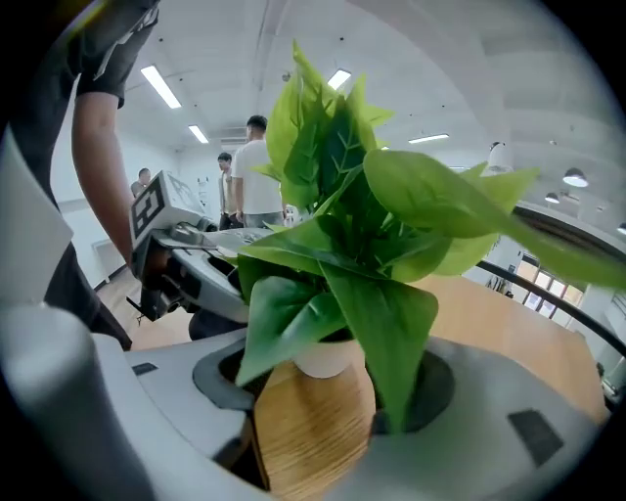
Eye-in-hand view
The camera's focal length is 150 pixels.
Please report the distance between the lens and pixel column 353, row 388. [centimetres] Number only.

13.9

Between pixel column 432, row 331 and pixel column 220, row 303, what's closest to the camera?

pixel column 220, row 303

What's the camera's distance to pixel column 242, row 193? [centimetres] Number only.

117.6

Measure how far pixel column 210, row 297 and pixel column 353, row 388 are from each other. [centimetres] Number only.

18.9

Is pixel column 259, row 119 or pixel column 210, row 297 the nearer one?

pixel column 210, row 297

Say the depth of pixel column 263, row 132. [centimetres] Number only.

107.7

